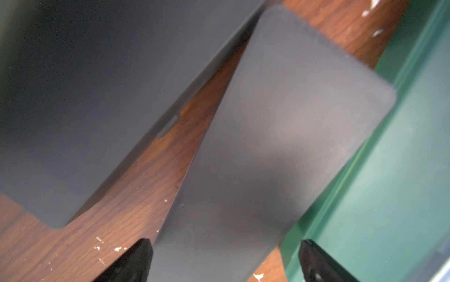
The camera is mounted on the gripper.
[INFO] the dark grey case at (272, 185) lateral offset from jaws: 25 mm right.
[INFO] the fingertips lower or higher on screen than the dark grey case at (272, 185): Lower.
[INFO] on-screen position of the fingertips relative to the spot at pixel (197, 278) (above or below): Above.
